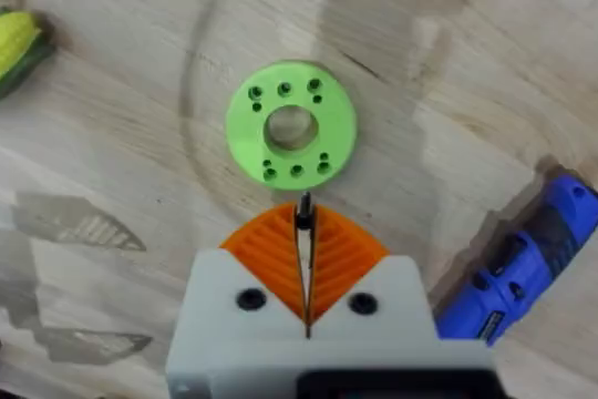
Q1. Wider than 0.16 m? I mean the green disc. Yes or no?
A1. No

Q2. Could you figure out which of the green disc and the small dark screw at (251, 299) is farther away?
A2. green disc

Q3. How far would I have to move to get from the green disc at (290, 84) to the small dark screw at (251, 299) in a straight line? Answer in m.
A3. 0.163

